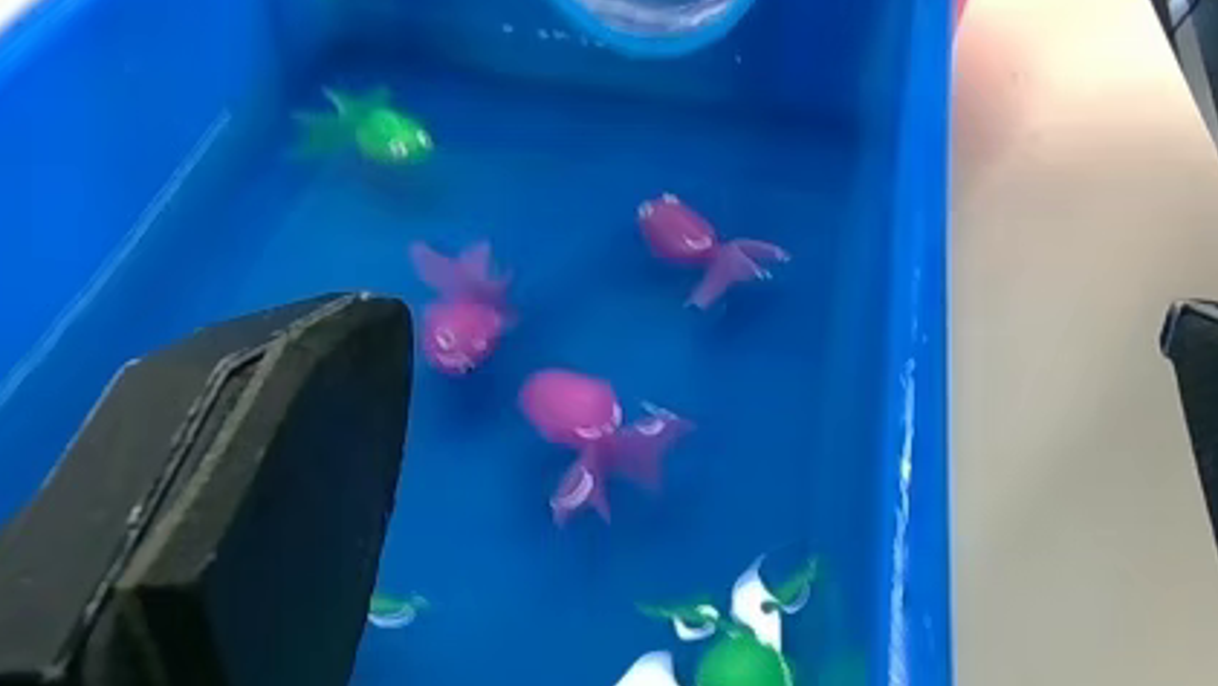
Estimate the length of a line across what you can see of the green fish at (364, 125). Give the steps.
Actual size ≈ 3.5 cm
Endpoints: (299, 125), (420, 125)
Apparent size = 420 − 299 = 121 px
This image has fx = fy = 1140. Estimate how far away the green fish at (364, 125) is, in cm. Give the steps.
Depth = focal length × actual size / apparent size = 1140 × 3.5 / 121 = 33.0 cm
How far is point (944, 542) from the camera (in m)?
0.164
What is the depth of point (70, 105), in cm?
23.8
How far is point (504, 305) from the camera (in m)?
0.270
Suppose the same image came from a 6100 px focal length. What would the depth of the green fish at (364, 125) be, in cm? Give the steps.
Depth = focal length × actual size / apparent size = 6100 × 3.5 / 121 = 176.4 cm
